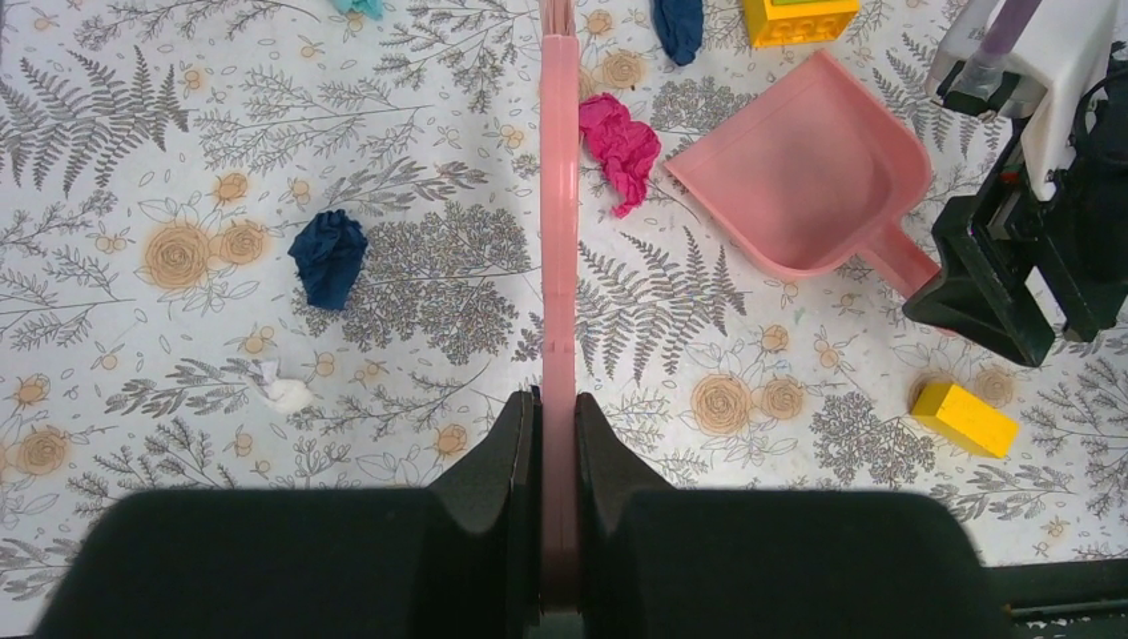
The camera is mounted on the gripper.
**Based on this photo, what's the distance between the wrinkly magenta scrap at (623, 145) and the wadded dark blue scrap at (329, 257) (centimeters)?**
Looks like 20.2 cm.

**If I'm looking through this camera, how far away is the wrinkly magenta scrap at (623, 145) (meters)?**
About 0.376 m.

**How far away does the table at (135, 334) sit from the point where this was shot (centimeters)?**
Its depth is about 35.9 cm.

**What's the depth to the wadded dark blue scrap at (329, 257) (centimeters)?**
It's about 36.0 cm away.

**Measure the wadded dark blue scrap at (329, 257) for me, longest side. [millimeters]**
around 60 mm

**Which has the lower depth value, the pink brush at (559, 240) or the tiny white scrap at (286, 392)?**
The closer one is the pink brush.

